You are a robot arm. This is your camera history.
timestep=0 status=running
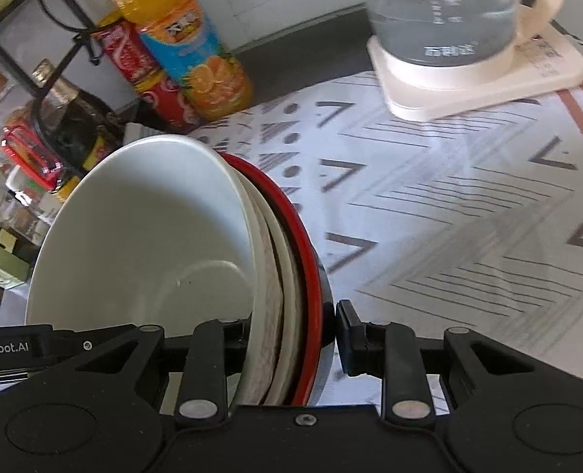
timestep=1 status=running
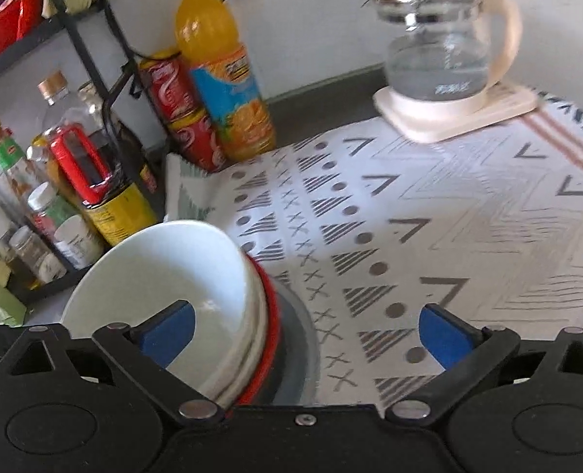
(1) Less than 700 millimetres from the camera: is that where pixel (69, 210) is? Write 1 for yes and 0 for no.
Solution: 1
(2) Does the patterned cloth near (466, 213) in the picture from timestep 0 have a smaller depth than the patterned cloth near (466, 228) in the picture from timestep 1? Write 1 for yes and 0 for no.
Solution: 1
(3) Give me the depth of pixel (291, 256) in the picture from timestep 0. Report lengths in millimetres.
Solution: Roughly 112 millimetres.
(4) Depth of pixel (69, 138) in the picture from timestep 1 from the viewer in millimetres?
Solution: Roughly 337 millimetres.
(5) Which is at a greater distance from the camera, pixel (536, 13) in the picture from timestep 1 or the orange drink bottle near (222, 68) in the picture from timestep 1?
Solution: Pixel (536, 13) in the picture from timestep 1.
